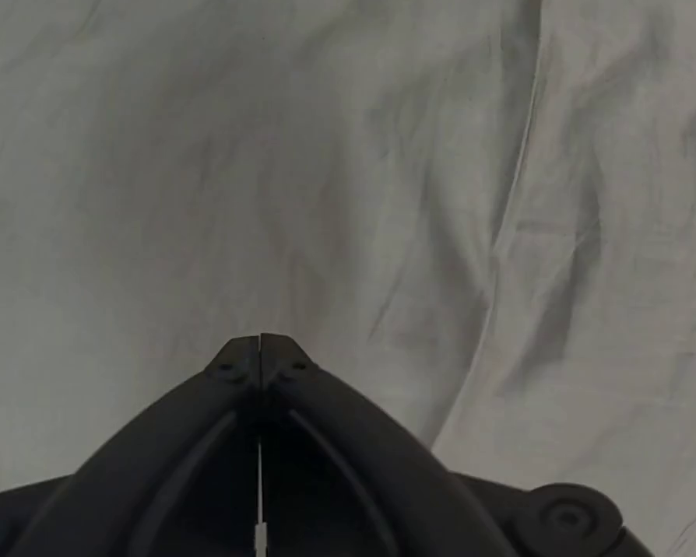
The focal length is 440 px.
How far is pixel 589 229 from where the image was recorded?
6.45 inches

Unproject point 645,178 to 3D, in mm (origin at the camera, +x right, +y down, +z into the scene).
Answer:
(132, -33, 166)

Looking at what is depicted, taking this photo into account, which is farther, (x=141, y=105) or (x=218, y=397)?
(x=141, y=105)

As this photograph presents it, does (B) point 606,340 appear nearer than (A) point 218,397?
No

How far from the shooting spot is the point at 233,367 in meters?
0.093

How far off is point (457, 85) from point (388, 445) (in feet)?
0.483

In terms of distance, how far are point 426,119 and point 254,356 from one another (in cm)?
11.7

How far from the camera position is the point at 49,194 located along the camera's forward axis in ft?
0.541

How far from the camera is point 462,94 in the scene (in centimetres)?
16.9

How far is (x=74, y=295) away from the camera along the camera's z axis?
161 millimetres

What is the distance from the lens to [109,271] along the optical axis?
162mm

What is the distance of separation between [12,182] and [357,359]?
17.6 cm

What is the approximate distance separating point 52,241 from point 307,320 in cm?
11.6

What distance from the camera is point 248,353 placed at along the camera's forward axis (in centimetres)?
10.1

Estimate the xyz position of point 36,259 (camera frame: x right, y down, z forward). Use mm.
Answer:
(-135, -1, 162)

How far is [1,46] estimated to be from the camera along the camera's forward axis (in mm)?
173

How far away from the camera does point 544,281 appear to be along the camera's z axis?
161mm

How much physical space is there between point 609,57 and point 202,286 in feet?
0.683

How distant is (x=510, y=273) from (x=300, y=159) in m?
0.091

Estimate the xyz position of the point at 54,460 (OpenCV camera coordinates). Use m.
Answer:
(-0.116, 0.087, 0.154)

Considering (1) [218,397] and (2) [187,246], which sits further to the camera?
(2) [187,246]
